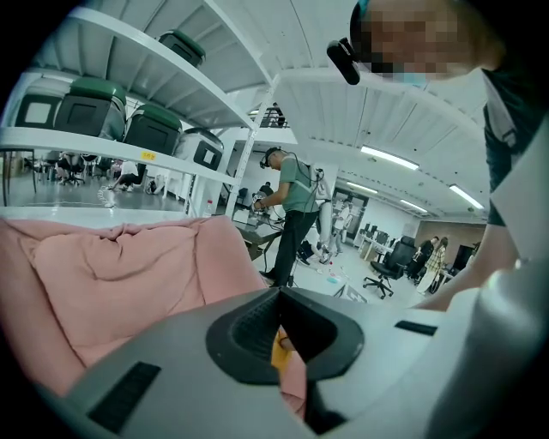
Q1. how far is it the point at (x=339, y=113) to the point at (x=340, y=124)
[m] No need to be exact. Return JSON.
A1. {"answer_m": 0.3}

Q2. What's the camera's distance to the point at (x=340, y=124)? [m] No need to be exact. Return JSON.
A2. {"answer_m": 2.1}

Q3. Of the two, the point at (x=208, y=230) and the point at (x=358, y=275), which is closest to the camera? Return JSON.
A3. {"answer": "point at (x=208, y=230)"}

